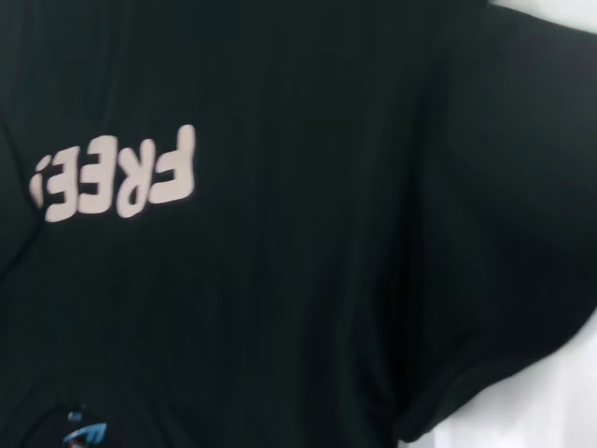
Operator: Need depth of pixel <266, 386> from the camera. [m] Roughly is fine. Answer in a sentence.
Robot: That's 0.29 m.
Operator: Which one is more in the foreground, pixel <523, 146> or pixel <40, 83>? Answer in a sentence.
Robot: It looks like pixel <523, 146> is nearer.
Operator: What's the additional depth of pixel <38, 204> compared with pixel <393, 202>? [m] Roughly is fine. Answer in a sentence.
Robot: Pixel <38, 204> is 0.17 m farther back.
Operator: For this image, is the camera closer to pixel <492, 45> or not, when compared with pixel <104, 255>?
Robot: yes
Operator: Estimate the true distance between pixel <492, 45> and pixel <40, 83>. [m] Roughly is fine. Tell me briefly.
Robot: Just about 0.37 m.
